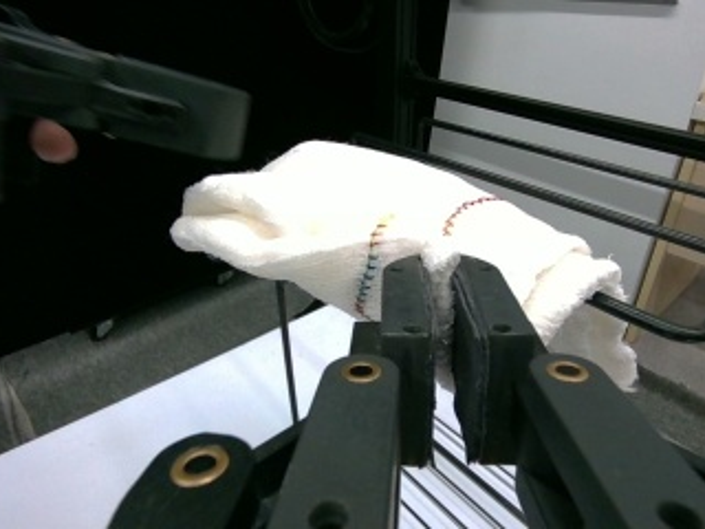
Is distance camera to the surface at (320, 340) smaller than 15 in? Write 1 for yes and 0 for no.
0
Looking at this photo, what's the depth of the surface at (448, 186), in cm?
approx. 13.3 cm
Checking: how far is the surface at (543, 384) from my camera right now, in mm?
approx. 63 mm
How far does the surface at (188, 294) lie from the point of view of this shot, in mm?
approx. 1698 mm
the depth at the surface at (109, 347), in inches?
approx. 58.1 in
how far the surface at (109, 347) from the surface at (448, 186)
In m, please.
approx. 1.557 m
